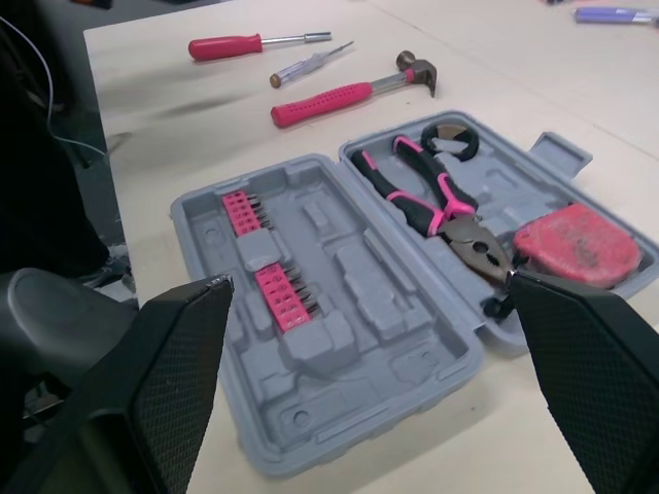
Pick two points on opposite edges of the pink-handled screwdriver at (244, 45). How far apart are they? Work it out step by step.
Actual size ≈ 17.9 cm
Endpoints: (188, 51), (331, 36)
Size in the image = √((331 − 188)² + (51 − 36)²) = 144 px
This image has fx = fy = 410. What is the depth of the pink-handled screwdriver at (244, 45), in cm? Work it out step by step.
Distance = focal length × actual size ÷ size in the image = 410 × 17.9 ÷ 144 = 51.0 cm
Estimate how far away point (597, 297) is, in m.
0.072
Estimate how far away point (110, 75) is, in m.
0.493
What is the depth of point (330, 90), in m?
0.427
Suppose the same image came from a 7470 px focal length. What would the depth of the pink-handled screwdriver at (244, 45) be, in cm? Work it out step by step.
Distance = focal length × actual size ÷ size in the image = 7470 × 17.9 ÷ 144 = 928.6 cm
